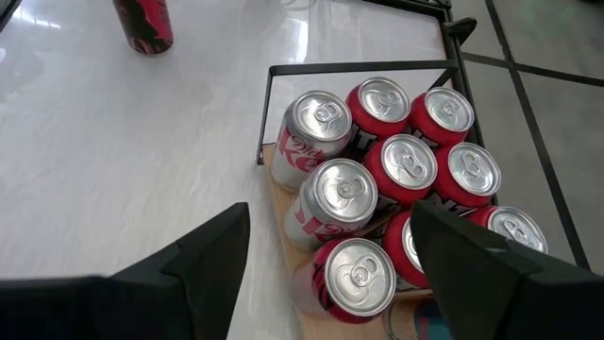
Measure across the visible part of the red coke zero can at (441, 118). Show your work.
True span: about 6.1 cm
Edges: (414, 100), (466, 134)
Span in the image = sqrt((466 - 414)^2 + (134 - 100)^2) = 62 px
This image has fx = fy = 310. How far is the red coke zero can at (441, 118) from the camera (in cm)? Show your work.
Distance = focal length * true span / span in the image = 310 * 6.1 / 62 = 30.5 cm
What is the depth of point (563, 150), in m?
1.770
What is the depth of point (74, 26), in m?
0.469
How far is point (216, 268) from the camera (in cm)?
7.2
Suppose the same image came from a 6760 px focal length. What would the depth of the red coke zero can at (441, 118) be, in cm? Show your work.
Distance = focal length * true span / span in the image = 6760 * 6.1 / 62 = 665.1 cm
